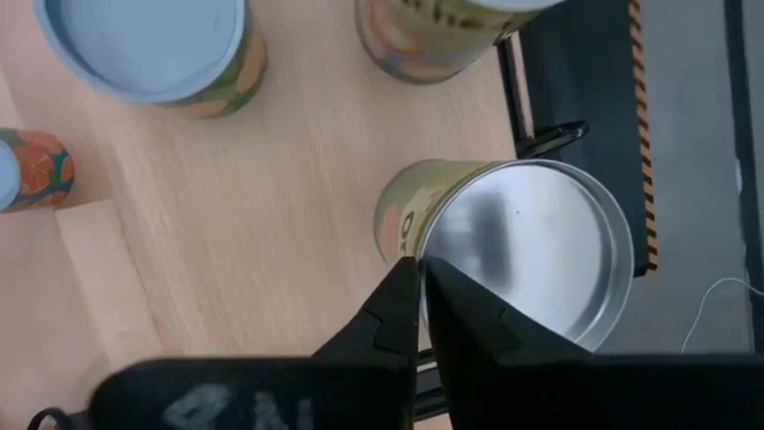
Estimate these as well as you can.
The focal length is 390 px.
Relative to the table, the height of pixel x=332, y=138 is 0 millimetres.
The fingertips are 94 millimetres off the table.
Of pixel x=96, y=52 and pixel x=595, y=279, pixel x=595, y=279 is higher.
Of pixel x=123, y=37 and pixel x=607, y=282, pixel x=123, y=37 is lower.
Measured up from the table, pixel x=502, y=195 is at 75 millimetres.
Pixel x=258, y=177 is 0 millimetres above the table.
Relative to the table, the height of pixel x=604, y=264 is 75 millimetres.
